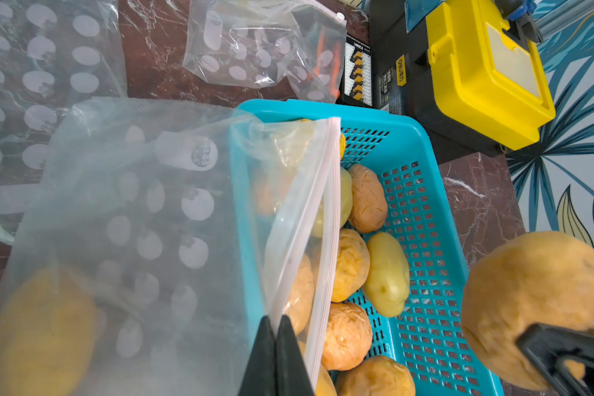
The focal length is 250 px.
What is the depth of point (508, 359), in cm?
14.2
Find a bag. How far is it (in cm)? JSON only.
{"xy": [264, 34], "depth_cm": 39.4}
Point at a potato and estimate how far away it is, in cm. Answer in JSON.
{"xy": [385, 289], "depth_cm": 28.8}
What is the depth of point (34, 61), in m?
0.259
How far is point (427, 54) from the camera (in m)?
0.327
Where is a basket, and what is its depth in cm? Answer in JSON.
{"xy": [422, 338], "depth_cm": 30.8}
